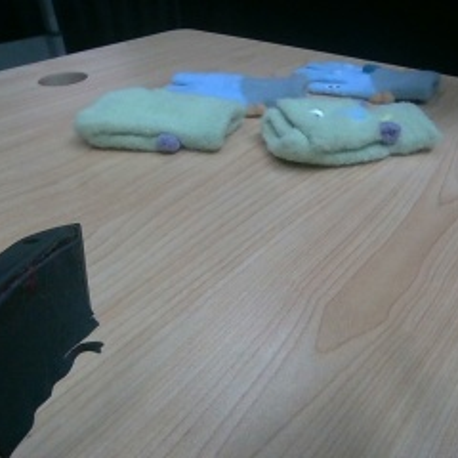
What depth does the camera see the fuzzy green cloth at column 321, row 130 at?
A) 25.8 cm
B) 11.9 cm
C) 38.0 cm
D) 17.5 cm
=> A)
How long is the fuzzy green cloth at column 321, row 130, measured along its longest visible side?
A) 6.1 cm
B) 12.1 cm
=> B)
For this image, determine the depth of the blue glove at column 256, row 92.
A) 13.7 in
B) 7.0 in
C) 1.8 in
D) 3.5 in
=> A)
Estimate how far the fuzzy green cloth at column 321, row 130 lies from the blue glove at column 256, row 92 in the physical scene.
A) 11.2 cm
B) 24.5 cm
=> A)
